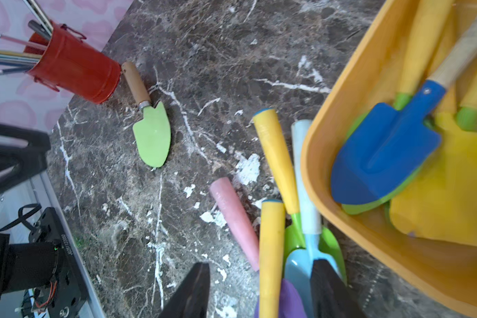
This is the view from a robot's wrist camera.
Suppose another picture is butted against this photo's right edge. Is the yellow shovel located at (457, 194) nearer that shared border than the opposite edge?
yes
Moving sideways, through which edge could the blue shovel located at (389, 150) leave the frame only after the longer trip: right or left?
left
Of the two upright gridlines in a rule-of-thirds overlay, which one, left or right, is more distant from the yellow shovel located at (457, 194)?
left
